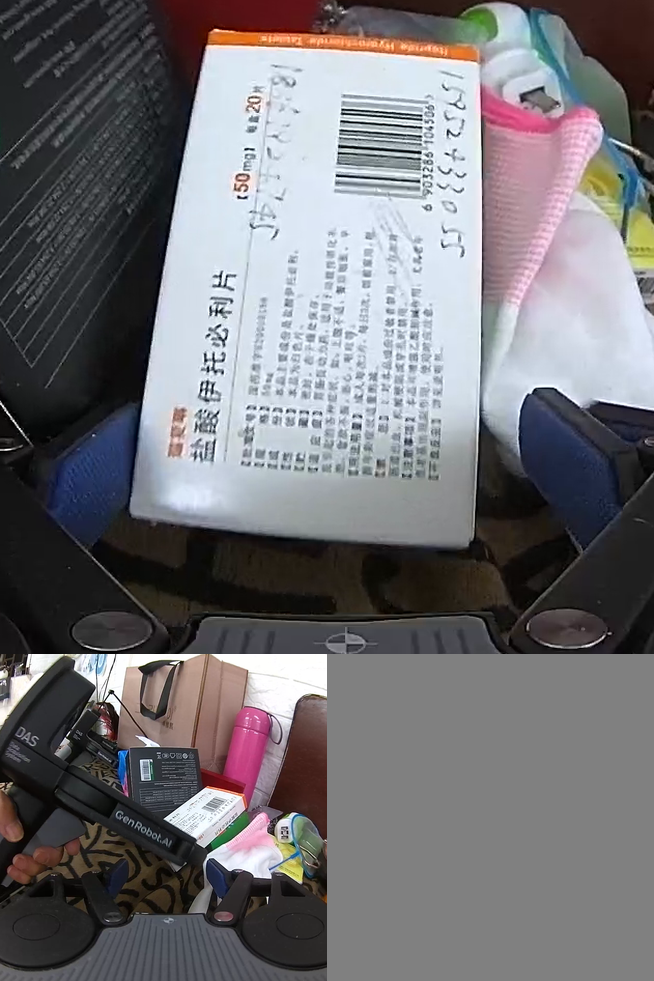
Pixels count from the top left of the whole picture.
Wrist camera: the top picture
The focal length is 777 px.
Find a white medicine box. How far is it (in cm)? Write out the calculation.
Location: (319, 284)
Edges: (163, 272), (485, 302)
Apparent size = sqrt((485 - 163)**2 + (302 - 272)**2) = 323 px
Physical size ~ 6.6 cm
Depth = focal length * physical size / apparent size = 777 * 6.6 / 323 = 15.9 cm
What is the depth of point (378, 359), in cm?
15.2
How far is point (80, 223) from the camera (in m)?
0.142
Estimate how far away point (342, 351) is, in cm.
15.2
